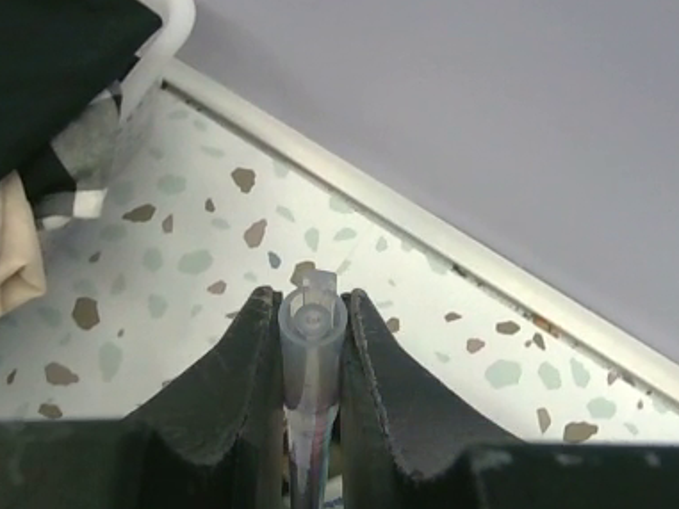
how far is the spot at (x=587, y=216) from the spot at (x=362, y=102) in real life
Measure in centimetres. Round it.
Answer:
14
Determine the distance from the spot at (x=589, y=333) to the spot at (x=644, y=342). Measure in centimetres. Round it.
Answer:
3
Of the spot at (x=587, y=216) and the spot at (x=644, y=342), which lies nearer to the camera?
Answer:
spot at (x=587, y=216)
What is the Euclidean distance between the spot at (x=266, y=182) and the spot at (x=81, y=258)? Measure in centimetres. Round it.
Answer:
12
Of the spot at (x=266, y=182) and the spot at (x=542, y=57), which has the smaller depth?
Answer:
spot at (x=542, y=57)
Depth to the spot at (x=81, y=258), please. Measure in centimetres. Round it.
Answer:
42
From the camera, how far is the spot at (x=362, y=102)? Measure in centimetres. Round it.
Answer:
41
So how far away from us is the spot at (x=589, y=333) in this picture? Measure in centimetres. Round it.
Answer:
42
